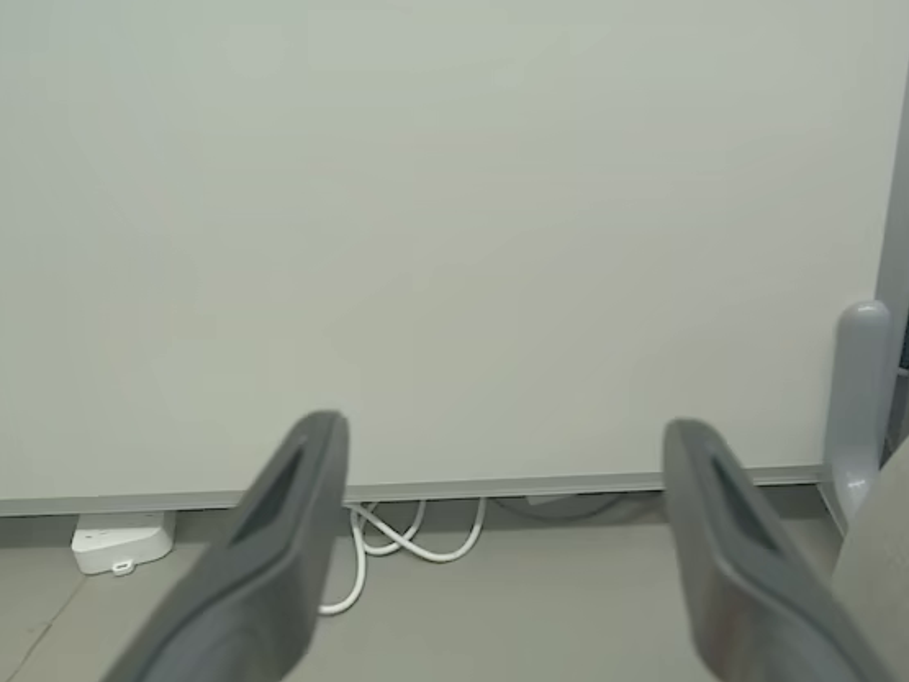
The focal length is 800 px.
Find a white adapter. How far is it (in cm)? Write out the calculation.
Location: (120, 541)
Endpoints: (72, 545), (172, 542)
Size in the image = √((172 − 72)² + (545 − 542)²) = 100 px
Real size ≈ 9.9 cm
Depth = focal length × real size ÷ size in the image = 800 × 9.9 ÷ 100 = 79.2 cm
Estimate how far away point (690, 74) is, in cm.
55.2
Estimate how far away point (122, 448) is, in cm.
76.0
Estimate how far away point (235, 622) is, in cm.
7.6
